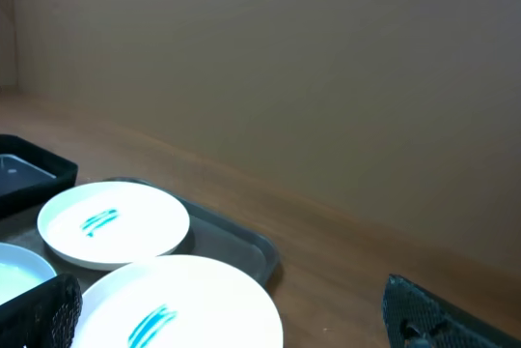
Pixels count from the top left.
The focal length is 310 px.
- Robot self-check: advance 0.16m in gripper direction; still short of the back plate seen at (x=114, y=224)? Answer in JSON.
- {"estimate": true}
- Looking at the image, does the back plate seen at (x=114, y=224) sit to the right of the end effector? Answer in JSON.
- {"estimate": false}
